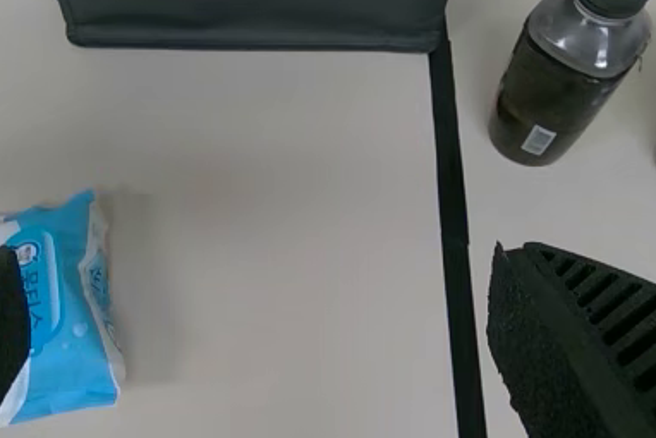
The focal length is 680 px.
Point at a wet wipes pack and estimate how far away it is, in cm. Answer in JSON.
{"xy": [59, 243], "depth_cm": 41.8}
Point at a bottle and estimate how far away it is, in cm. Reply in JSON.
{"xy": [586, 33], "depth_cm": 38.3}
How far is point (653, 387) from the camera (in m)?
0.078
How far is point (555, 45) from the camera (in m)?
0.394
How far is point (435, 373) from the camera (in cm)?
43.5
